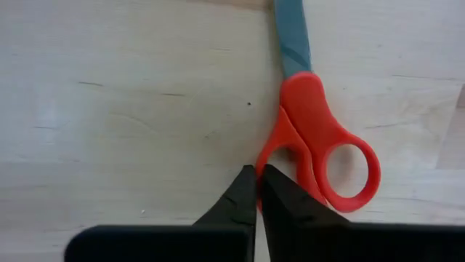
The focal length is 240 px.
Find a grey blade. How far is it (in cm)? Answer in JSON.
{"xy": [289, 17], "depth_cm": 8.8}
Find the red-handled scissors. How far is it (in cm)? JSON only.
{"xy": [309, 132], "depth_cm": 9.8}
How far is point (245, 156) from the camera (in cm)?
10.4
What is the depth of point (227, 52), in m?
0.090
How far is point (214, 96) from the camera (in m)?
0.095
